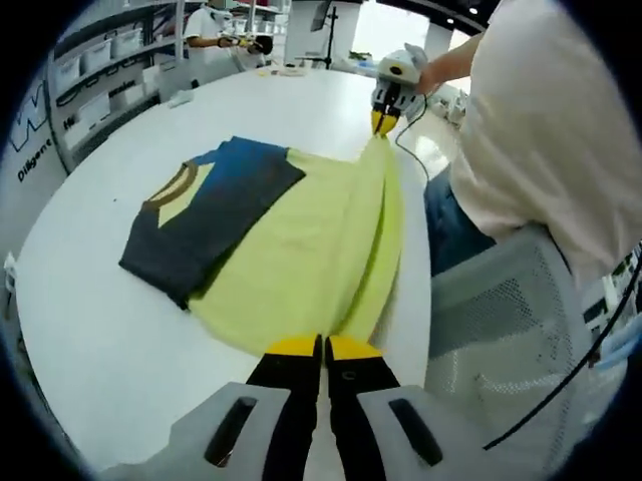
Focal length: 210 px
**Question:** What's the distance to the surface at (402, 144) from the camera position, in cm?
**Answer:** 51.4 centimetres

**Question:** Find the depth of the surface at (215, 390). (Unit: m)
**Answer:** 0.149 metres

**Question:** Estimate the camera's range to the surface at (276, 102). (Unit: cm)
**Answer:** 62.4 centimetres

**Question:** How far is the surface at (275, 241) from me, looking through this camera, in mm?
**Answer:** 268 millimetres

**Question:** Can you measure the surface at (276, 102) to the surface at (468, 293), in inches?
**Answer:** 30.3 inches

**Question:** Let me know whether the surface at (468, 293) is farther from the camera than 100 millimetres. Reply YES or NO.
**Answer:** YES

